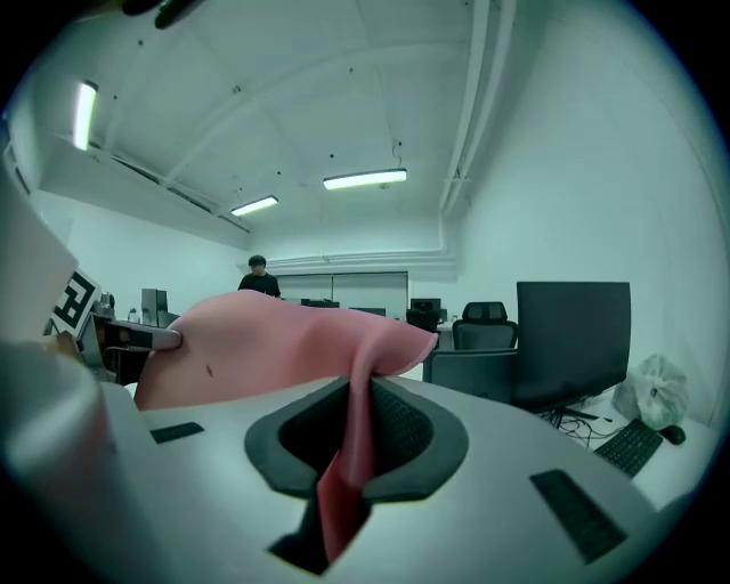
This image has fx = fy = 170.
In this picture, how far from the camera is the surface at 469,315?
Approximately 1290 millimeters.

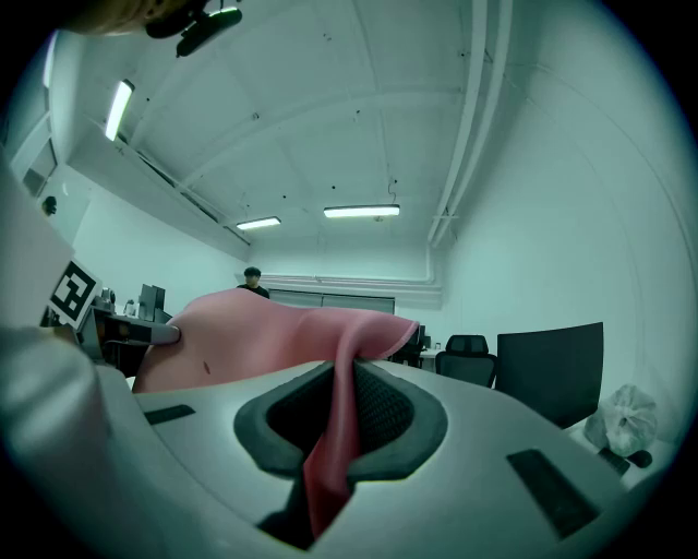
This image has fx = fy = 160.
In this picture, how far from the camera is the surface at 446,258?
Approximately 3092 millimeters.

